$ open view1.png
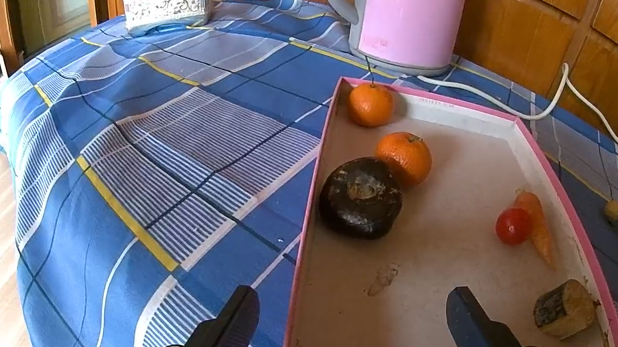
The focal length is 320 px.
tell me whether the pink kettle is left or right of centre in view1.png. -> right
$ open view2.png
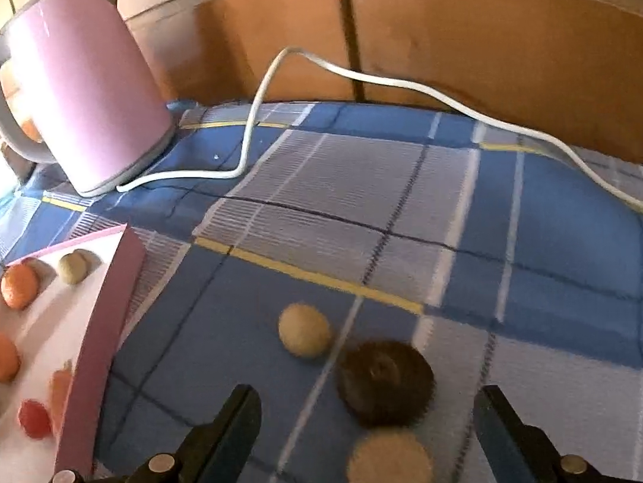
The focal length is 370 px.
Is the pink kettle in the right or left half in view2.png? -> left
